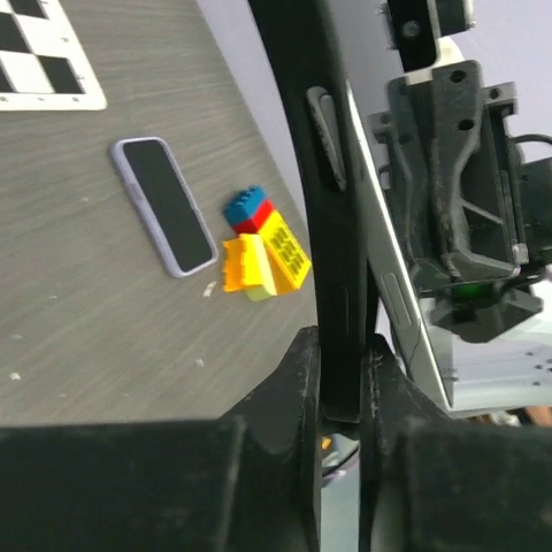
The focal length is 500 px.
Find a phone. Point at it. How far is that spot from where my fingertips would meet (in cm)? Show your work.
Where the fingertips would meet: at (336, 338), depth ≈ 14.9 cm
Phone: at (145, 163), depth ≈ 51.9 cm
Ahead = object depth − fingertip depth = 51.9 − 14.9 = 37.0 cm
Right of the fingertips ≈ -20.8 cm
Down from the fingertips ≈ -13.7 cm
Total distance = √(ahead² + right² + down²) = √(37.0² + (-20.8)² + (-13.7)²) = 44.6 cm
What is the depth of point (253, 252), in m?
0.607
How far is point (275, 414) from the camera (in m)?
0.081
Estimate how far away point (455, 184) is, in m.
0.185
